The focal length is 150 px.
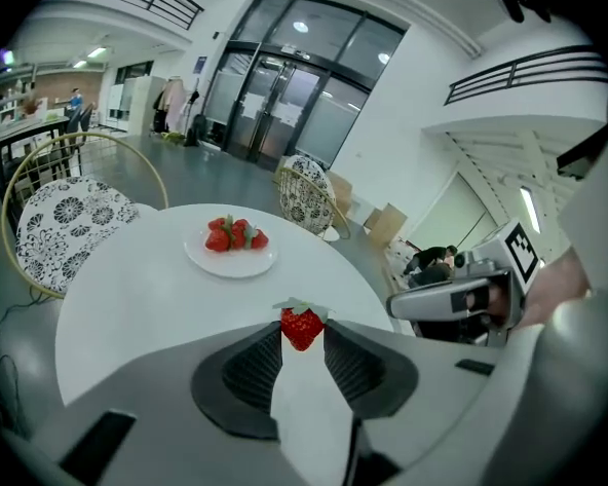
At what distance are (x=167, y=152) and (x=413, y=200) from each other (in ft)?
16.554

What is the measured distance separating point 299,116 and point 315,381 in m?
3.852

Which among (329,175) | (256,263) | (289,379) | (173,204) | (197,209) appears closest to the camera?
(289,379)

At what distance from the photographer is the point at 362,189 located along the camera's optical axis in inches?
118.47

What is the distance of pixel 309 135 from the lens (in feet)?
9.605

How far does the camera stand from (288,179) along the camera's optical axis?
728 millimetres

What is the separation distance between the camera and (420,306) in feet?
0.409

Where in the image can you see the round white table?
(135, 303)

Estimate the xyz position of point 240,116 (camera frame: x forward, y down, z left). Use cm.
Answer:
(283.5, -290.4, 142.0)

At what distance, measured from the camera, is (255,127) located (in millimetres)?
2958

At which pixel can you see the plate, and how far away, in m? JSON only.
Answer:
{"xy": [204, 259], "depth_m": 0.184}

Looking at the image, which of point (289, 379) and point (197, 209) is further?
point (197, 209)

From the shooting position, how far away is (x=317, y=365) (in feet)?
0.489

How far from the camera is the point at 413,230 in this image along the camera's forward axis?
3.234m

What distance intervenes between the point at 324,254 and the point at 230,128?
4.189 meters

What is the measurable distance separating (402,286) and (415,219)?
5.658ft

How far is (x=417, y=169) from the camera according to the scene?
261.1 centimetres

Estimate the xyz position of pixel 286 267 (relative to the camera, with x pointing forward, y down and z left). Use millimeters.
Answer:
(254, 41, 30)

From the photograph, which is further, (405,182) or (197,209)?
(405,182)
